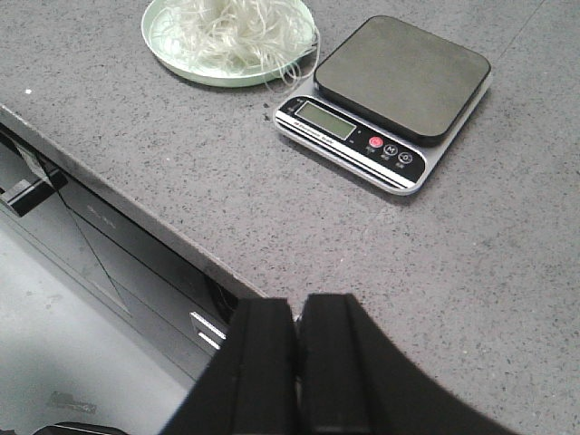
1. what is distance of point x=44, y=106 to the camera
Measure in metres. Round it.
0.42 metres
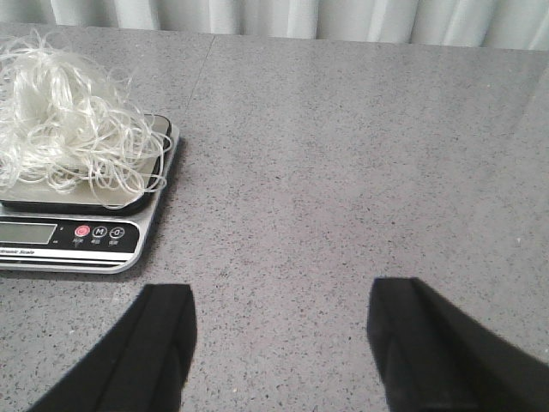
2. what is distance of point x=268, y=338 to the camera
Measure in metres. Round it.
0.32 metres
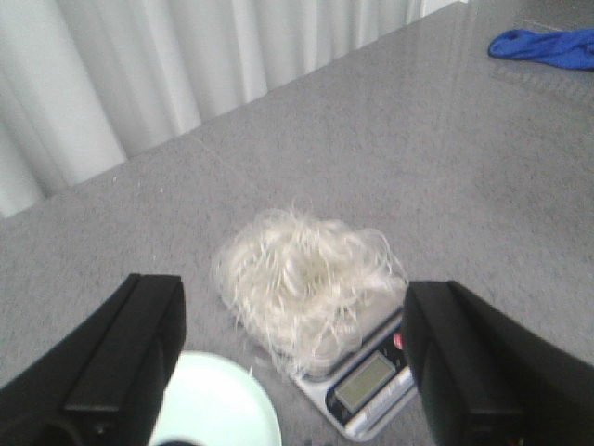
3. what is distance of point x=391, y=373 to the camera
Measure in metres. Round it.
0.40 metres
